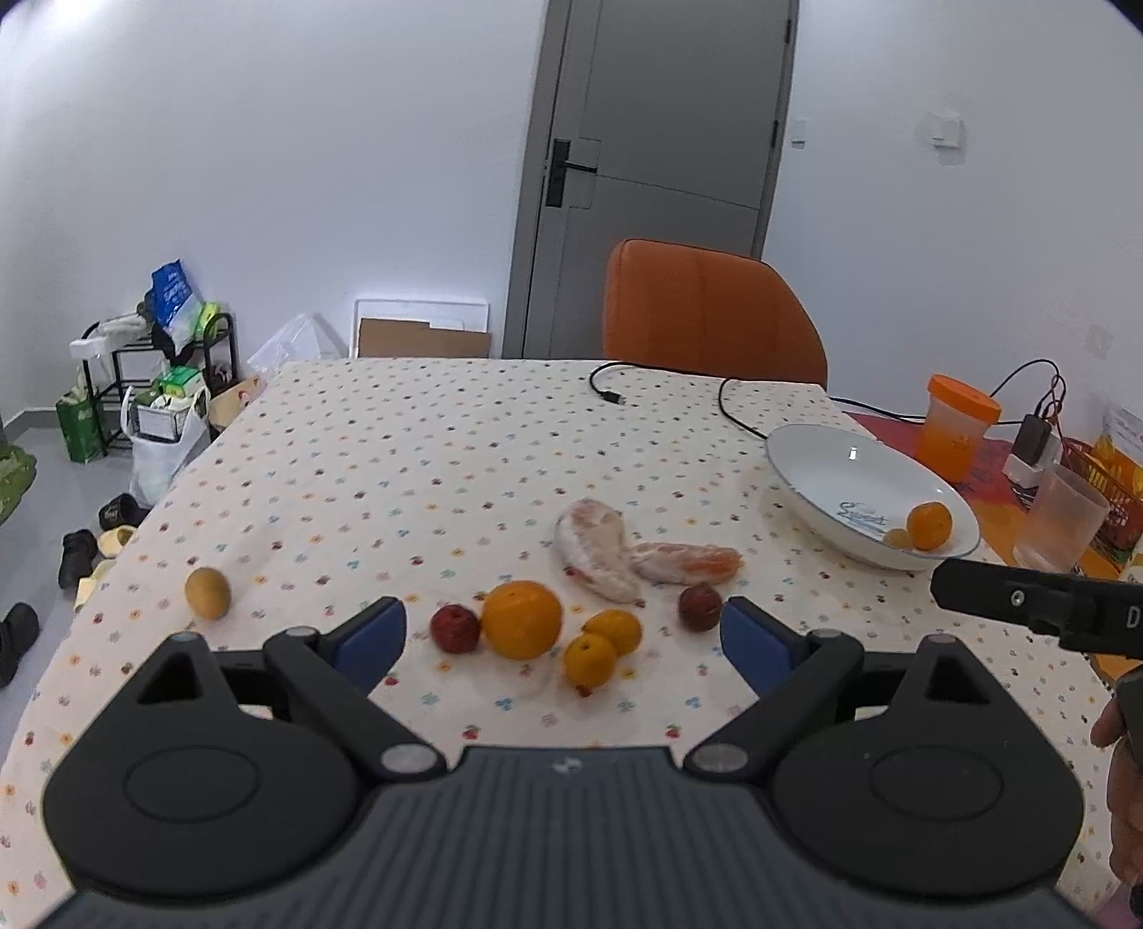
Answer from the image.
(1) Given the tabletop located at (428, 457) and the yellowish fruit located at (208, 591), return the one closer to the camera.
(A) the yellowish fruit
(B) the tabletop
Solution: A
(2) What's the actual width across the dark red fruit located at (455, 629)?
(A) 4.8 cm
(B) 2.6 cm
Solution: B
